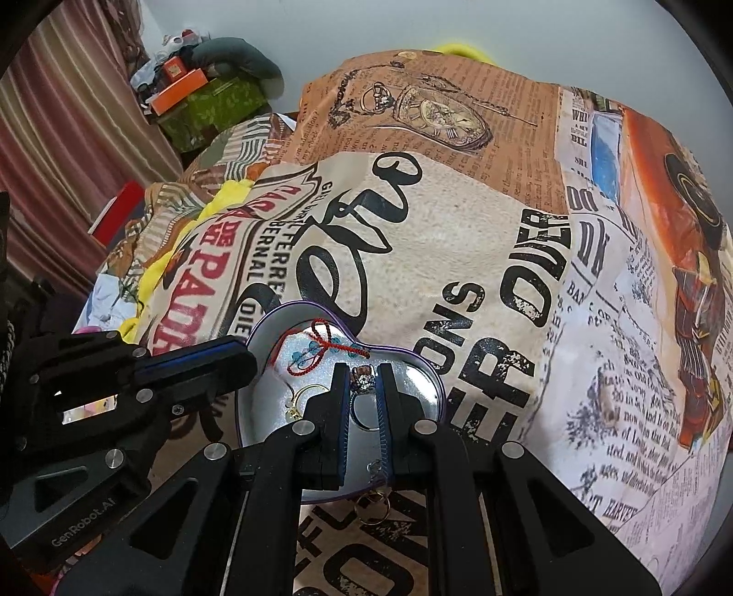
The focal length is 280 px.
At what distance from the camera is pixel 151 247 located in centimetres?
58.5

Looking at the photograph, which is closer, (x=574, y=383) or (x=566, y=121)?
(x=574, y=383)

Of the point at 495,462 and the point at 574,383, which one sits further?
the point at 574,383

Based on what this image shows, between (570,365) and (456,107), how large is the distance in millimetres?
348

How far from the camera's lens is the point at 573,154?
27.4 cm

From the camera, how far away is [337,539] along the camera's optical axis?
10.4 cm

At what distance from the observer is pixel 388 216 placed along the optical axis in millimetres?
205

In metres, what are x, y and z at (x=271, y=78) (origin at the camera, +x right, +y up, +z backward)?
(-0.459, 1.203, -1.108)

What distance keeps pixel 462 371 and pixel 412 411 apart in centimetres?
6.1

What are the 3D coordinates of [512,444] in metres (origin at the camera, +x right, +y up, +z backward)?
(0.045, -0.041, -0.066)

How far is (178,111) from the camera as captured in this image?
92.9cm

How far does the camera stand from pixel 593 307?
5.87 inches

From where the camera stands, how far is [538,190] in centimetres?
21.5

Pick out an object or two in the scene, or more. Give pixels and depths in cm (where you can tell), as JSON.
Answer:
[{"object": "small silver ring", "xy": [374, 504]}, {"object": "stone", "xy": [363, 383], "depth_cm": 13.0}, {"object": "printed cloth", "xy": [458, 274], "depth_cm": 15.5}, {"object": "gold ring", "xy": [304, 396]}]

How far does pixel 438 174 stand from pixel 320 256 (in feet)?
0.41

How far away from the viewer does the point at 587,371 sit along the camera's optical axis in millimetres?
122

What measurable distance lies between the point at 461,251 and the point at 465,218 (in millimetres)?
32

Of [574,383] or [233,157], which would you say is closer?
[574,383]
